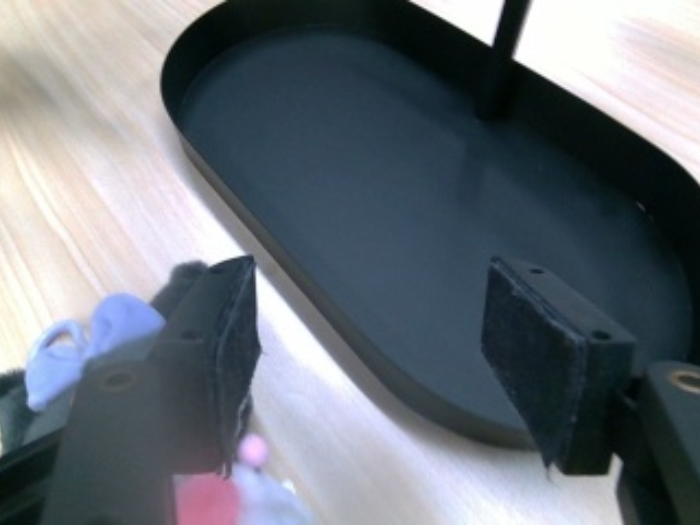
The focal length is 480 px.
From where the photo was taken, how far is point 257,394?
0.19 metres

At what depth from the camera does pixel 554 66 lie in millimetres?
290

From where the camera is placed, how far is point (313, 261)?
0.22 metres

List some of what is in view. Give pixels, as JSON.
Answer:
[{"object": "toy", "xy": [125, 320]}]

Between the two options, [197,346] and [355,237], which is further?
[355,237]

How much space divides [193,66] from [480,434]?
0.25 metres

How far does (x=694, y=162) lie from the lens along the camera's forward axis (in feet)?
0.82

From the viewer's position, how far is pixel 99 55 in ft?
0.98

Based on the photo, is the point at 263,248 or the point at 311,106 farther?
the point at 311,106

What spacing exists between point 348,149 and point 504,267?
0.559 feet

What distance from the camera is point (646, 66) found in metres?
0.29

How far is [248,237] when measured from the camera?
22.5cm

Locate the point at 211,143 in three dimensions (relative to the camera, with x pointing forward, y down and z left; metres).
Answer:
(0.255, -0.065, 0.076)

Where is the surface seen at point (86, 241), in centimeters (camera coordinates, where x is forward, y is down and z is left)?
(22.4, -1.0, 12.8)

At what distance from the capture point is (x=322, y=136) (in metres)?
0.26

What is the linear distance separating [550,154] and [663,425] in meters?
0.21

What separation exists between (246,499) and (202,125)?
0.19 metres

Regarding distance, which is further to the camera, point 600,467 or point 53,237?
point 53,237
